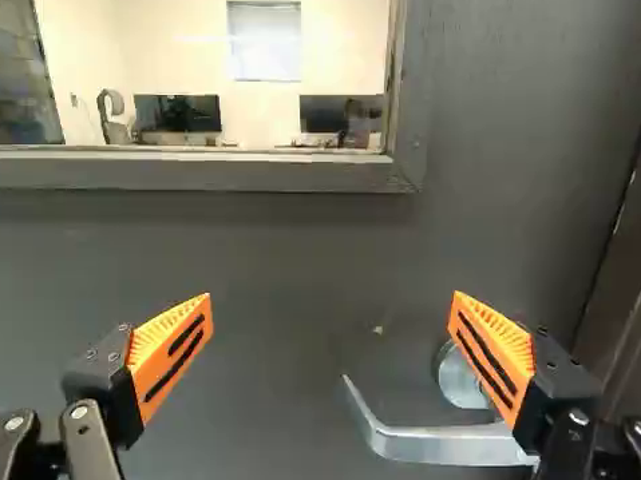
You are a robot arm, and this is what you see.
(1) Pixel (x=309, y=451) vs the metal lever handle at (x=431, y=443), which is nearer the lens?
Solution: the metal lever handle at (x=431, y=443)
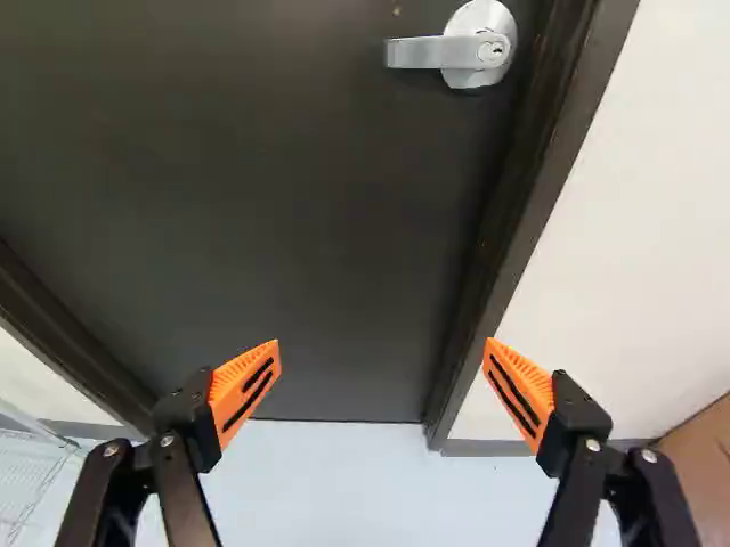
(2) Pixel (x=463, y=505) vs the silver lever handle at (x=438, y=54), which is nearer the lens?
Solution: the silver lever handle at (x=438, y=54)
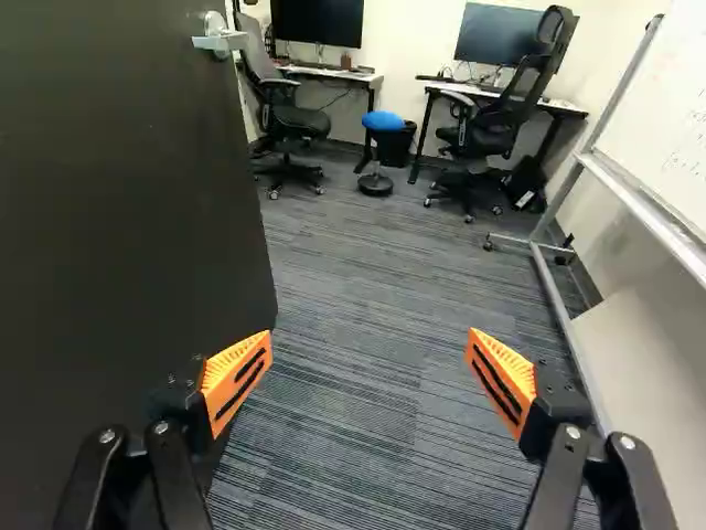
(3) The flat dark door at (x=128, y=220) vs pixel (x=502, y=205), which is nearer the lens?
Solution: the flat dark door at (x=128, y=220)
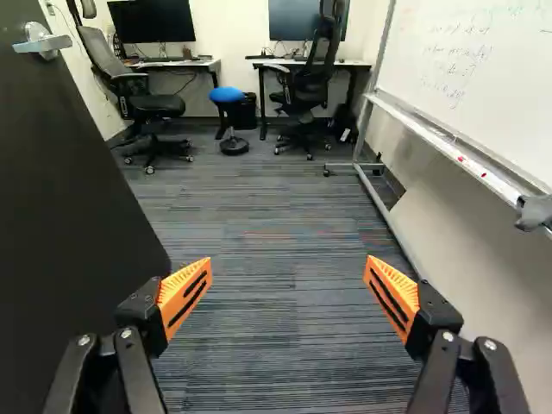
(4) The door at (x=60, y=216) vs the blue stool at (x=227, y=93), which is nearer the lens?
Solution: the door
